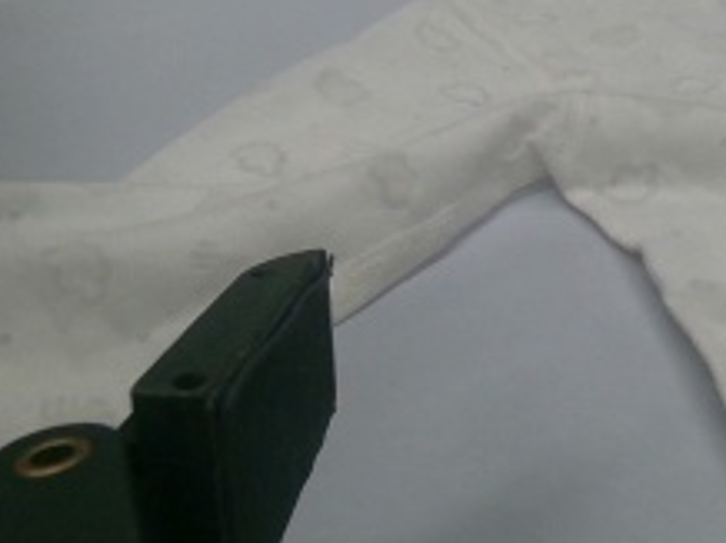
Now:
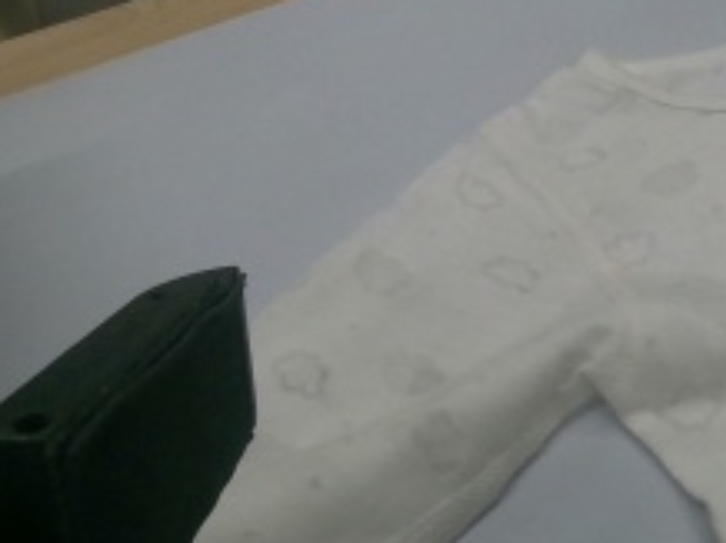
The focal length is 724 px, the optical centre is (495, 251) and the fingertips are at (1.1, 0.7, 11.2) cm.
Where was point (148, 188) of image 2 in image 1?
[108, 21]
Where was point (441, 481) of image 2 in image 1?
[394, 216]
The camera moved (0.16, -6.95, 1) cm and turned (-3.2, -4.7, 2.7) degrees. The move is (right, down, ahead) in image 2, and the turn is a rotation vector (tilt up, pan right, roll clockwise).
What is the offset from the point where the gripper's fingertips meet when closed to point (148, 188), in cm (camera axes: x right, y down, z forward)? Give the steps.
Match in image 1: (108, 21)
Lens distortion: small
Without the rotation = (108, 21) rotated by (3.2, 4.7, -2.7) degrees = (164, 3)
Disparity in y = 3 - 188 = -185 px
Pixels from centre = 3 - 251 = -248 px
Depth = (focal length * move down - pixels from centre * move ahead) / disparity = (724 * (-6.95) - (-248) * 1) / (-185) = (-5031.8 - (-248)) / (-185) = -4783.8 / (-185) = 25.9 cm
Right of the camera = (x - centre x) * depth / focal length = (148 - 495) * 25.9 / 724 = -12.4 cm
Down from the camera = (y - centre y) * depth / focal length = (188 - 251) * 25.9 / 724 = -2.3 cm
From the fingertips = (right, down, depth) - fingertips = (-12.4, -2.3, 25.9) - (1.1, 0.7, 11.2) = (-13.5, -3.0, 14.7) cm
Is that point where the fingertips would close? no
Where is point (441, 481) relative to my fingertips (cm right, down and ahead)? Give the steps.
Match in image 1: (394, 216)
Lens distortion: small
Without the rotation = (394, 216) rotated by (3.2, 4.7, -2.7) degrees = (451, 179)
Disparity in y = 179 - 481 = -302 px
Pixels from centre = 179 - 251 = -72 px
Depth = (focal length * move down - pixels from centre * move ahead) / disparity = (724 * (-6.95) - (-72) * 1) / (-302) = (-5031.8 - (-72)) / (-302) = -4959.8 / (-302) = 16.4 cm
Right of the camera = (x - centre x) * depth / focal length = (441 - 495) * 16.4 / 724 = -1.2 cm
Down from the camera = (y - centre y) * depth / focal length = (481 - 251) * 16.4 / 724 = 5.2 cm
From the fingertips = (right, down, depth) - fingertips = (-1.2, 5.2, 16.4) - (1.1, 0.7, 11.2) = (-2.3, 4.5, 5.2) cm
Is that point where the fingertips would close? no
